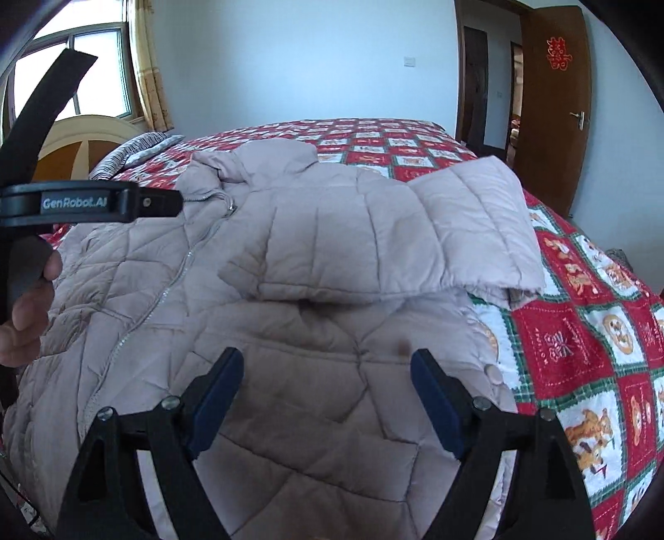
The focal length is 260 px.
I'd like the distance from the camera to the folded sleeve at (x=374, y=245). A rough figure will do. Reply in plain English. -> In this image, the depth of the folded sleeve at (x=374, y=245) is roughly 18cm.
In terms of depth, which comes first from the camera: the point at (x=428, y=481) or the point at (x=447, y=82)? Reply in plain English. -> For the point at (x=428, y=481) versus the point at (x=447, y=82), closer to the camera is the point at (x=428, y=481).
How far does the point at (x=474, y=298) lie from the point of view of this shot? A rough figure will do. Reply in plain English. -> From where the picture was taken, the point at (x=474, y=298) is about 19cm away.
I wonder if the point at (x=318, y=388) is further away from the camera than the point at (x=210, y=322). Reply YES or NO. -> NO.
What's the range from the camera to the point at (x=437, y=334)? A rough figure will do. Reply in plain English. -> Along the camera's viewing axis, the point at (x=437, y=334) is 14cm out.
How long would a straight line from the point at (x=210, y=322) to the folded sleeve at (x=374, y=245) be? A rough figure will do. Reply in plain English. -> The estimated distance from the folded sleeve at (x=374, y=245) to the point at (x=210, y=322) is 12cm.
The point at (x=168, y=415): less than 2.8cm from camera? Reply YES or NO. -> NO.
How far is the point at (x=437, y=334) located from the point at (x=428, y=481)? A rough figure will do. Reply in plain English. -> Measured point to point, the point at (x=437, y=334) and the point at (x=428, y=481) are 8cm apart.
